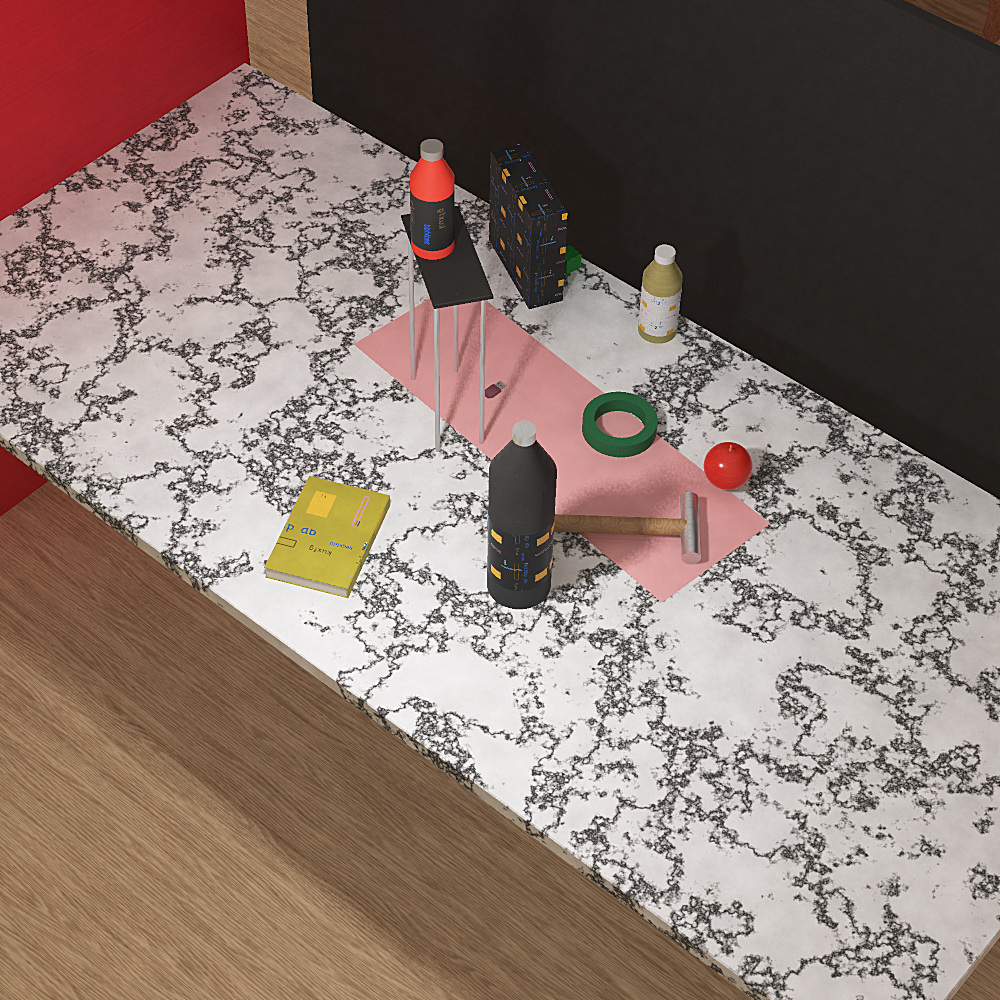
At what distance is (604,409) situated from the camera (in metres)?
3.095

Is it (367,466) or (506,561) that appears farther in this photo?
(367,466)

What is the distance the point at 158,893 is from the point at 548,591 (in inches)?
33.71

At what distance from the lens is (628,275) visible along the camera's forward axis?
11.684ft

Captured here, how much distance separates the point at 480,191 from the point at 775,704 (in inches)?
51.21

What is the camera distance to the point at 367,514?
2939 mm

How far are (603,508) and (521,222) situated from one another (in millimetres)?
478

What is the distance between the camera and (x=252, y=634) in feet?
11.779

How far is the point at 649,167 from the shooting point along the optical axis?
3365 millimetres

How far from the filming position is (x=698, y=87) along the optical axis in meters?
3.184

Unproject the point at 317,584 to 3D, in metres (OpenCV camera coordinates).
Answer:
(-0.248, 0.115, 2.869)

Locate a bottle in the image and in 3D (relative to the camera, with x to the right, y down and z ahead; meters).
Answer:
[660,297], at (0.238, -0.301, 3.130)

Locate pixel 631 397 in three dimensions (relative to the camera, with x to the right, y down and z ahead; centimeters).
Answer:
(19.3, -15.0, 309.2)

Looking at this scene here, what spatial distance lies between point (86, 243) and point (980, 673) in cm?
153.3

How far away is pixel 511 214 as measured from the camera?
319.9 cm

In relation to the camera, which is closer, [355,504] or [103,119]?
[355,504]

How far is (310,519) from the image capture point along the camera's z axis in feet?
9.618

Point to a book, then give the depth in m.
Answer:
(327, 537), 2.910 m

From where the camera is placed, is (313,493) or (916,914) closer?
(916,914)
